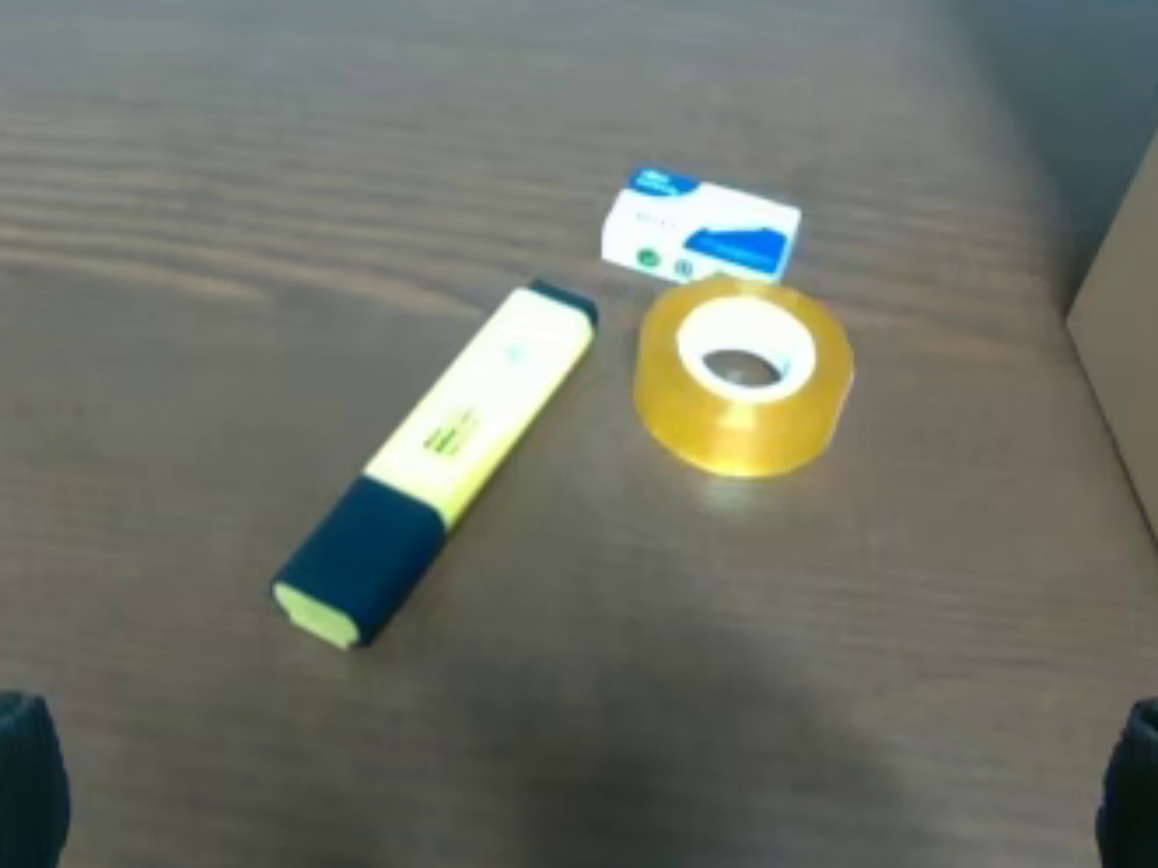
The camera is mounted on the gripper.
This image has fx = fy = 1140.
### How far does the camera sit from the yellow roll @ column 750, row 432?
281 mm

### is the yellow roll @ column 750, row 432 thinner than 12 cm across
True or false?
true

